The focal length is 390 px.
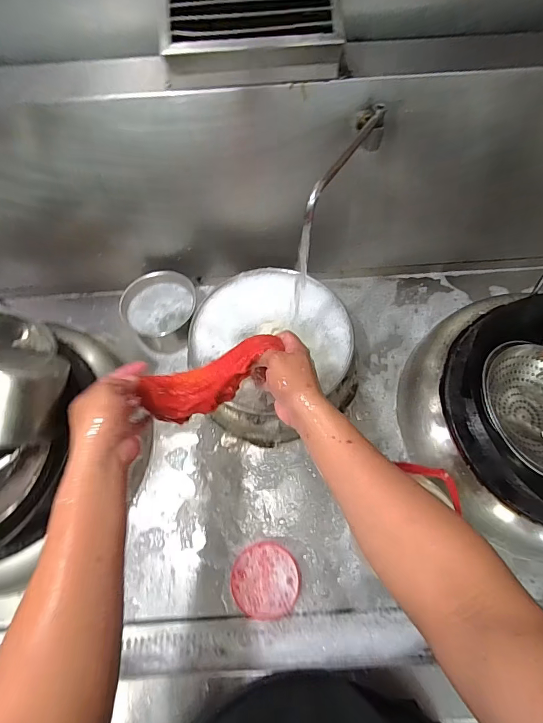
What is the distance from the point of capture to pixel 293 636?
0.696 m

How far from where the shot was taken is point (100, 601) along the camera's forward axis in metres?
0.360

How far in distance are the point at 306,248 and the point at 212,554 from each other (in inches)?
23.52

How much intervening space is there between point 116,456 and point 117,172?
2.166ft

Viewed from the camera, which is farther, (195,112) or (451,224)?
(451,224)

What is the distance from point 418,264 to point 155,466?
0.821 m

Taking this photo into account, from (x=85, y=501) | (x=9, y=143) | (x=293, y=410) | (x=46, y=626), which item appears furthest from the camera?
(x=9, y=143)

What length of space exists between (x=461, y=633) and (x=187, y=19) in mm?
795

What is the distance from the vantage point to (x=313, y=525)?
788mm

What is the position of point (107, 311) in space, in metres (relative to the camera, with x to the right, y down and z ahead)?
(-0.432, -0.132, 1.041)

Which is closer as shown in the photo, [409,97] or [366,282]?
[409,97]

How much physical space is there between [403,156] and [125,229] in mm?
621

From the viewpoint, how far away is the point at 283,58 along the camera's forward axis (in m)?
0.592

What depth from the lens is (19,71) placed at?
25.20 inches

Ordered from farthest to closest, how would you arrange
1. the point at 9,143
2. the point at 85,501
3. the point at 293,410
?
the point at 9,143 → the point at 293,410 → the point at 85,501

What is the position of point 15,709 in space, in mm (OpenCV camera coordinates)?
(-192, 261, 295)

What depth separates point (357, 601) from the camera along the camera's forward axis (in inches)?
28.69

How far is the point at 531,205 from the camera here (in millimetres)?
936

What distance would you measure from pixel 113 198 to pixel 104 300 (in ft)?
0.985

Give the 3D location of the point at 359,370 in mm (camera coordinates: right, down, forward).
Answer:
(208, 22, 935)

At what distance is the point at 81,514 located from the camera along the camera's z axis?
1.271 feet

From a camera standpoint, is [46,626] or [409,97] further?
[409,97]

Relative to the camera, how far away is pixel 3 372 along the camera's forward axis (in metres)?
0.611
